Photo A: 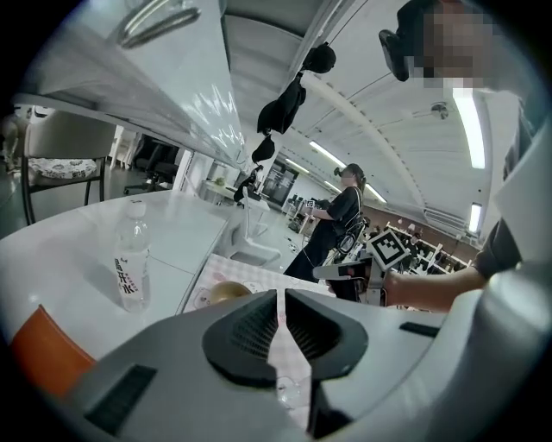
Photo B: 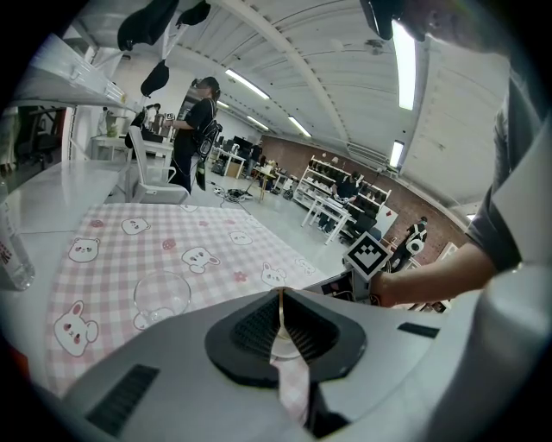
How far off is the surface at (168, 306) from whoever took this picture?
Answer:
6.7 in
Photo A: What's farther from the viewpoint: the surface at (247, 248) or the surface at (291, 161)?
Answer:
The surface at (291, 161)
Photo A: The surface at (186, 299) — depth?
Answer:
10.2 in
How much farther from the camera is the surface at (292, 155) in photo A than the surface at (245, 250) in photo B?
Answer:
162.6 in
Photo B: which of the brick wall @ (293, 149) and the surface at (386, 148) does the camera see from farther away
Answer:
The brick wall @ (293, 149)
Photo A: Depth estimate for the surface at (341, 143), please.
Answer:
113.6 in
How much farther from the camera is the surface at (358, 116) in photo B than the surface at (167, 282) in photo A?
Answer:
74.2 in
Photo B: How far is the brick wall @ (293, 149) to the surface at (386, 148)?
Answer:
137.8 in
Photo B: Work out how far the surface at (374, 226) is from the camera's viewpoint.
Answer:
130.7 in
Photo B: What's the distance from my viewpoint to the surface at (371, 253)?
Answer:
7.7 in
